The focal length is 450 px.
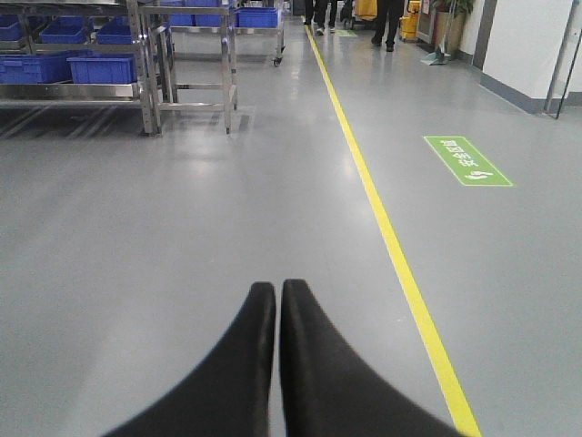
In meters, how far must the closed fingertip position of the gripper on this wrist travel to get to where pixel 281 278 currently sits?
1.510

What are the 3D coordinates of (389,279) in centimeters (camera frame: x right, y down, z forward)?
(38.7, 29.0, 161.7)

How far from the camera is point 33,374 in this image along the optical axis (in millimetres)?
1148

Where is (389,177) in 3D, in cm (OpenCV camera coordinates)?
(57.4, -11.1, 239.4)

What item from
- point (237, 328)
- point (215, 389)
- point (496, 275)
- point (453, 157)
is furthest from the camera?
point (453, 157)

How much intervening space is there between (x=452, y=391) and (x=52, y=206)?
178.2 centimetres

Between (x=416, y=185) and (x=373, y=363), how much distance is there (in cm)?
125.3

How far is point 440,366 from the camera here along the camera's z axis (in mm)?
1272

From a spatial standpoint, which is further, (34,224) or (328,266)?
(34,224)

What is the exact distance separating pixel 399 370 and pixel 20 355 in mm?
1022

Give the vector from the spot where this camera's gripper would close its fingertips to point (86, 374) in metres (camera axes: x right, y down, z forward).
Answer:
(-0.507, 0.427, 1.061)

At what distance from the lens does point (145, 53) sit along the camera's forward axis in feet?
8.836

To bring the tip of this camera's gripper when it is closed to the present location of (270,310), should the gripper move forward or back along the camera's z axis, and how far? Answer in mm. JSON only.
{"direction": "back", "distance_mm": 22}

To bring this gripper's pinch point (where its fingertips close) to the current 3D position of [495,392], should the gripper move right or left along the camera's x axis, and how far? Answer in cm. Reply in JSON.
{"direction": "right", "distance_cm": 56.2}

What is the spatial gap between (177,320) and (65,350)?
0.318m

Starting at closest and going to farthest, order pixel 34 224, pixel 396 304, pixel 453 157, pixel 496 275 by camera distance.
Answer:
1. pixel 396 304
2. pixel 496 275
3. pixel 34 224
4. pixel 453 157

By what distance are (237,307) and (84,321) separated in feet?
1.546

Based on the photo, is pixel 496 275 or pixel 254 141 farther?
pixel 254 141

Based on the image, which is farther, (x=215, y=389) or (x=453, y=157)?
(x=453, y=157)

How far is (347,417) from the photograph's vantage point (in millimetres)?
62

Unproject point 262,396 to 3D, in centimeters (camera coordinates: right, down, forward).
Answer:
(-0.3, 3.0, 6.9)

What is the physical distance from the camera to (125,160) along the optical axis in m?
2.538

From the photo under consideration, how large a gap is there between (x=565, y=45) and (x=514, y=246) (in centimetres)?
218.4

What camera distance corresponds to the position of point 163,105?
2.929 metres

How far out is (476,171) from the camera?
249.1 centimetres

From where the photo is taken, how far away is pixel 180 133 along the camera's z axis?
9.735ft

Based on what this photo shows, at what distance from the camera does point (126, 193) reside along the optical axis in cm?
217.6
